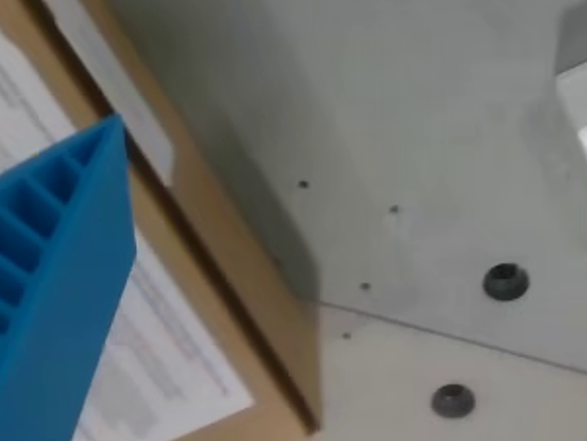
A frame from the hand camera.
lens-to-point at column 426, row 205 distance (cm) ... 44.7
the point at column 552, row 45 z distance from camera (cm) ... 41.1
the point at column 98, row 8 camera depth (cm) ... 39.8
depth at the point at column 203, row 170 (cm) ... 43.0
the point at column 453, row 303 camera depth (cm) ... 46.9
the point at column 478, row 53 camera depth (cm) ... 41.4
